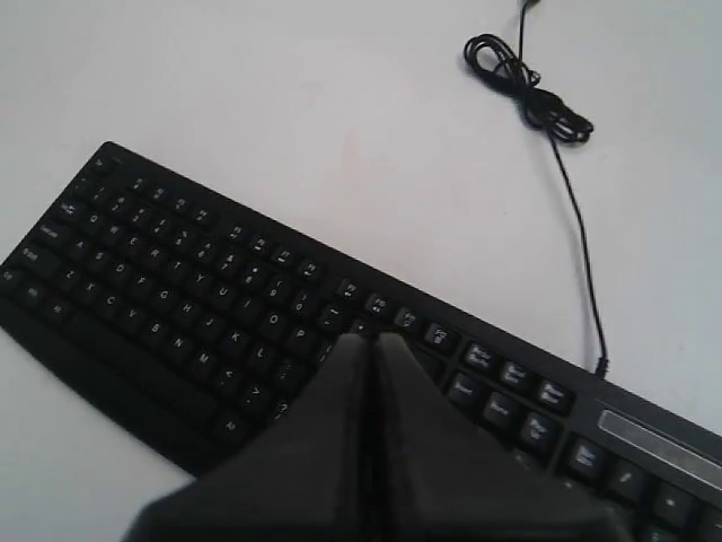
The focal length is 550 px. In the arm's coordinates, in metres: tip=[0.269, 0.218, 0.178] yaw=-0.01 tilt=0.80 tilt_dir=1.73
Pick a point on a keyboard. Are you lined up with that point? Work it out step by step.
Keyboard: at (188, 313)
Where the gripper would land, going straight down: (418, 463)
Gap right in the picture ≈ -0.132 m
Gap up in the picture ≈ 0.082 m
Picture right, in the arm's axes = (cos(yaw), sin(yaw)) = (cos(-0.01), sin(-0.01)) = (1.000, -0.010)
Picture up, in the arm's axes = (-sin(yaw), cos(yaw)) = (0.010, 1.000)
Move = gap right * picture right + gap up * picture up = -0.132 * (1.000, -0.010) + 0.082 * (0.010, 1.000) = (-0.131, 0.083) m
Goal = tip + move = (0.269, 0.218) + (-0.131, 0.083) = (0.138, 0.301) m
Distance to move = sqrt((-0.131)^2 + 0.083^2) = 0.155 m
Lined up (within 0.02 m)? 0.155 >= 0.02, so no
